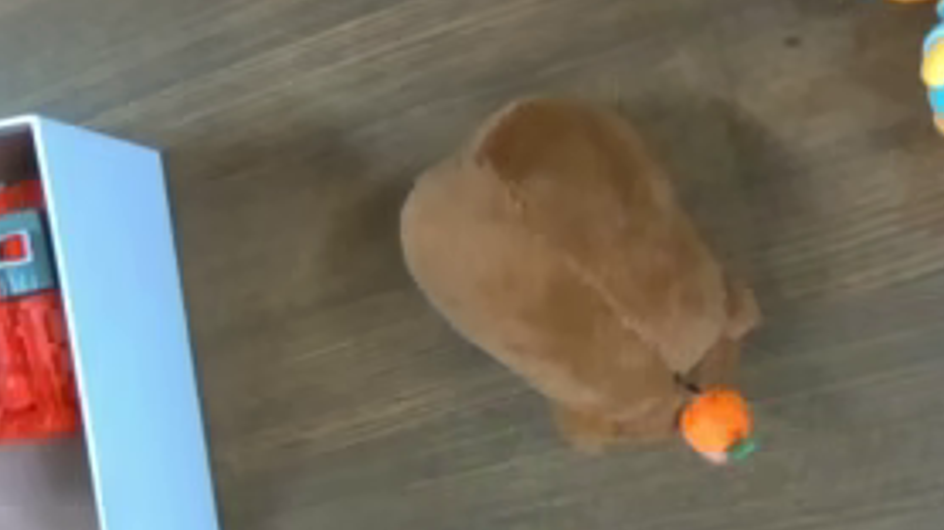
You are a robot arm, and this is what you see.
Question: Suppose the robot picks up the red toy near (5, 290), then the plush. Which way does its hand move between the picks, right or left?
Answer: right

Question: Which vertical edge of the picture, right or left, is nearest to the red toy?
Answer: left

